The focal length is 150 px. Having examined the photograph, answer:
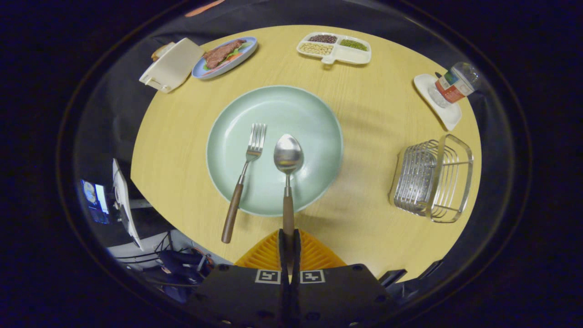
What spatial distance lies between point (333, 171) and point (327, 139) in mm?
52

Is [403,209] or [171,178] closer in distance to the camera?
[403,209]

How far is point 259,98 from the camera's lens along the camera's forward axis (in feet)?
0.687

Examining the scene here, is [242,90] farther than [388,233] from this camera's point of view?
Yes

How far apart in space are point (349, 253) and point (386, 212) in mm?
92

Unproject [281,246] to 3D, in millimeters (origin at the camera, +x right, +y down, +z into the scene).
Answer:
(-12, 73, 100)

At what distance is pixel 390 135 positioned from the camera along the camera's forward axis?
0.622 feet

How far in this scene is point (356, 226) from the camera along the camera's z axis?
0.183 meters

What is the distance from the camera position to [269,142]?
21.2 cm

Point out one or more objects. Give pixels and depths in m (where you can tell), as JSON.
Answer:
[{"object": "plate", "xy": [314, 118], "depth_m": 0.201}, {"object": "spoon", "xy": [288, 157], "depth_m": 0.192}, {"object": "fork", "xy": [237, 192], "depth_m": 0.181}, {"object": "wire holder", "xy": [432, 180]}]

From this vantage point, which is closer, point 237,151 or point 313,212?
point 313,212

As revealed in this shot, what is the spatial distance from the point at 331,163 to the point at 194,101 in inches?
13.98

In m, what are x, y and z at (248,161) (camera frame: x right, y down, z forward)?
(-0.069, -0.009, 0.206)

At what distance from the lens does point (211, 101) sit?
9.82 inches

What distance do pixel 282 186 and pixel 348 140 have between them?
0.120 metres

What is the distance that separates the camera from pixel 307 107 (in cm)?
20.1

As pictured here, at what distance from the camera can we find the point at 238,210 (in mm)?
215

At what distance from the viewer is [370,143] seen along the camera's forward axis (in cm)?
19.4
